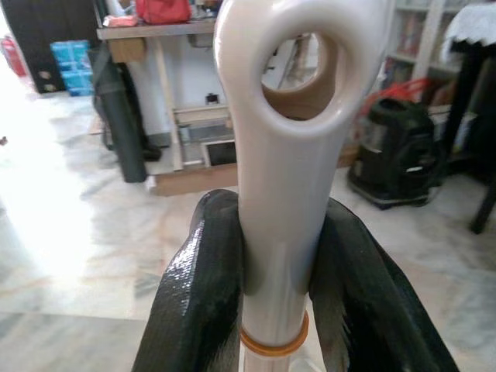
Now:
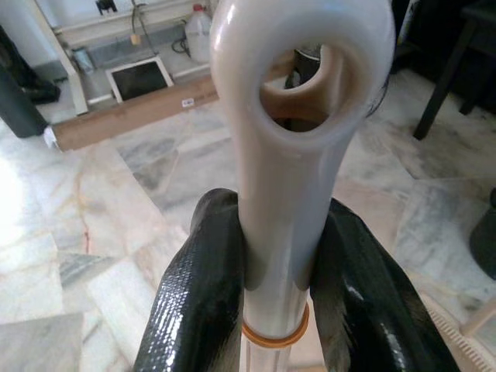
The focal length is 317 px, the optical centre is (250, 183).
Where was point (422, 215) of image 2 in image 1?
[478, 301]
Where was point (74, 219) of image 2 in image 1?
[154, 247]
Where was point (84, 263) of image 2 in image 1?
[155, 282]
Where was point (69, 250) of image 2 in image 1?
[146, 270]
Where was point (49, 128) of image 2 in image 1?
[151, 176]
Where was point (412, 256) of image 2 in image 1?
[465, 337]
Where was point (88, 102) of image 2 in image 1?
[183, 163]
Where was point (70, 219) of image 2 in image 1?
[151, 247]
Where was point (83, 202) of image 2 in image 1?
[164, 236]
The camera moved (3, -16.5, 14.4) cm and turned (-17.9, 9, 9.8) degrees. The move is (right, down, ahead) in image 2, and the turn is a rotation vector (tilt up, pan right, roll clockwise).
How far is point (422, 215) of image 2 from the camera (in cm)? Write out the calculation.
Same point in image 1: (478, 301)
Lens distortion: small
Without the rotation = (478, 301) rotated by (17.9, -9, -9.8) degrees = (408, 161)
Disparity in y = 161 - 215 = -54 px
Pixels from centre = 161 - 183 = -22 px
Depth = (focal length * move down - pixels from centre * move ahead) / disparity = (317 * (-16.5) - (-22) * 14.4) / (-54) = (-5230.5 - (-316.8)) / (-54) = -4913.7 / (-54) = 91.0 cm
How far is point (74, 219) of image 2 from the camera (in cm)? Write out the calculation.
Same point in image 1: (154, 247)
Lens distortion: small
Without the rotation = (154, 247) rotated by (17.9, -9, -9.8) degrees = (104, 168)
Disparity in y = 168 - 219 = -51 px
Pixels from centre = 168 - 183 = -15 px
Depth = (focal length * move down - pixels from centre * move ahead) / disparity = (317 * (-16.5) - (-15) * 14.4) / (-51) = (-5230.5 - (-216)) / (-51) = -5014.5 / (-51) = 98.3 cm
